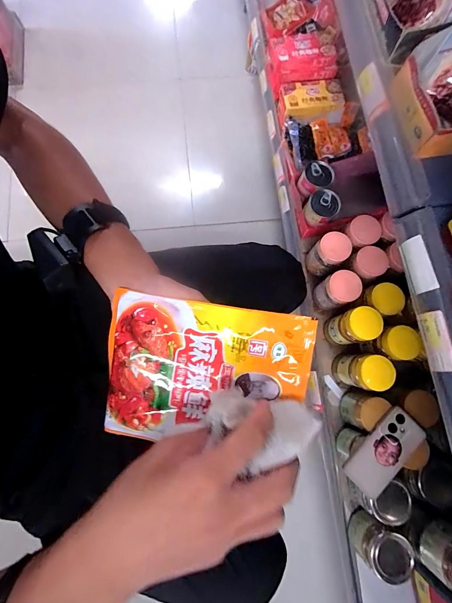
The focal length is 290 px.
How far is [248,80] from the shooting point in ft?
3.913

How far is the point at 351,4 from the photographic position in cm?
51.1

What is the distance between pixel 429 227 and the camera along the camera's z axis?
1.310 feet

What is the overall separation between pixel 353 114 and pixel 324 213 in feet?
1.110

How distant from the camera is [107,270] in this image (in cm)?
28.7

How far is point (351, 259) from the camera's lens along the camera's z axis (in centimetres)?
68.2

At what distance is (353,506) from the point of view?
0.651 m

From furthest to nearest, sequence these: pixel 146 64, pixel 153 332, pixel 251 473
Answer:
pixel 146 64, pixel 153 332, pixel 251 473

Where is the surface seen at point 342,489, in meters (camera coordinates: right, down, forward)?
(0.265, 0.430, 0.672)

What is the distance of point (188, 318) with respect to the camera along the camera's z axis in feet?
0.842

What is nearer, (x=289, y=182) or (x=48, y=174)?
(x=48, y=174)

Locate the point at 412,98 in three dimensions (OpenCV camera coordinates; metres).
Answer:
(0.261, -0.284, 0.411)

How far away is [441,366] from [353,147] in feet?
2.050

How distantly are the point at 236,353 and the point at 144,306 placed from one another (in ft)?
0.309

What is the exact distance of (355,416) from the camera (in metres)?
0.627

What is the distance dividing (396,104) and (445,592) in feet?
2.697

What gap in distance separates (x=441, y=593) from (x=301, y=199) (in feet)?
2.770

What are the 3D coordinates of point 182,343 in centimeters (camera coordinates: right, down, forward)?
(-3.9, 3.7, 25.8)

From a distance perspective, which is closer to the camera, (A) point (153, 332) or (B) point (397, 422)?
(A) point (153, 332)

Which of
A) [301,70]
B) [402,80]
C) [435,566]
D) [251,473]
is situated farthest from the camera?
[301,70]

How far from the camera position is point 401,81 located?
16.99 inches

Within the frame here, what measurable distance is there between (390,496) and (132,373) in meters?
0.660
